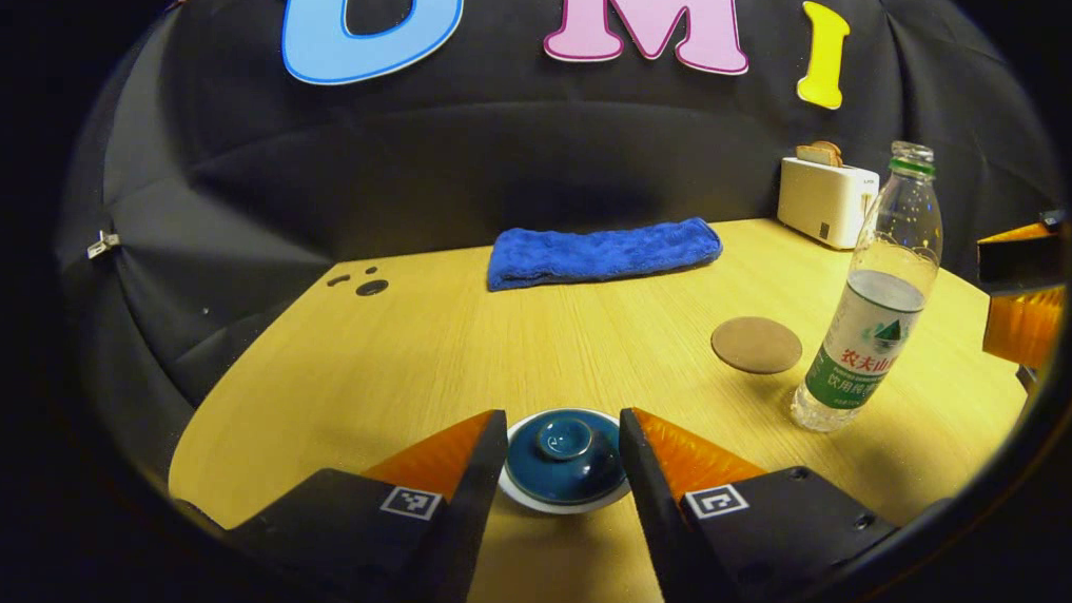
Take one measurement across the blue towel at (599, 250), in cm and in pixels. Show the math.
True size ≈ 33.4 cm
Opposite edges: (490, 261), (719, 239)
Apparent size = √((719 − 490)² + (261 − 239)²) = 230 px
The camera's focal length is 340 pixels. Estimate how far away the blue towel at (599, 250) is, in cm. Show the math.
Distance = focal length × true size / apparent size = 340 × 33.4 / 230 = 49.4 cm
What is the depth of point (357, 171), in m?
0.452
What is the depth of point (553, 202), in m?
0.544
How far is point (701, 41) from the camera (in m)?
0.387
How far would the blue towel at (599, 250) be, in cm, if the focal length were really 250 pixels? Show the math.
Distance = focal length × true size / apparent size = 250 × 33.4 / 230 = 36.3 cm
